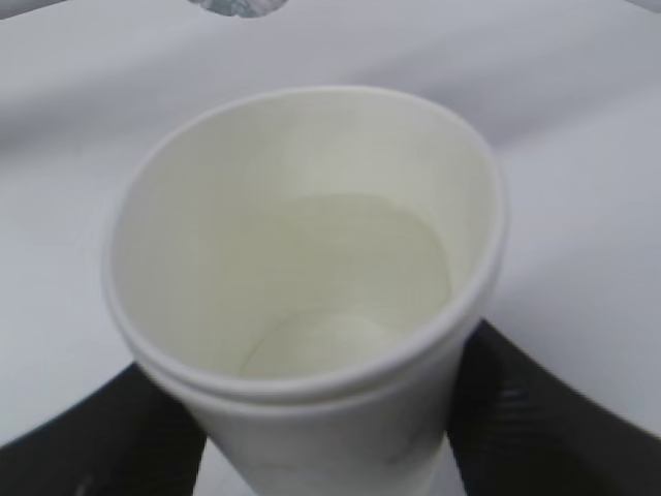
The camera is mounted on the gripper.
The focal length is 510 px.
I want to know how far the spot at pixel (232, 148) is from the camera. Don't use digits.
=> Five inches
Would you say the spot at pixel (3, 16) is behind the spot at pixel (570, 147), depth-wise, from the camera's view?
=> Yes
Pick the nearer of the spot at pixel (94, 375) and the spot at pixel (461, 89).
=> The spot at pixel (94, 375)
Give me the range from the camera to the spot at pixel (616, 368). Don't use digits.
=> Eight inches
Depth reading at the spot at pixel (147, 94)? Don't use digits.
=> Sixteen inches
Between the spot at pixel (616, 368) and the spot at pixel (147, 94), how far is it? Don't use digits.
=> Fifteen inches
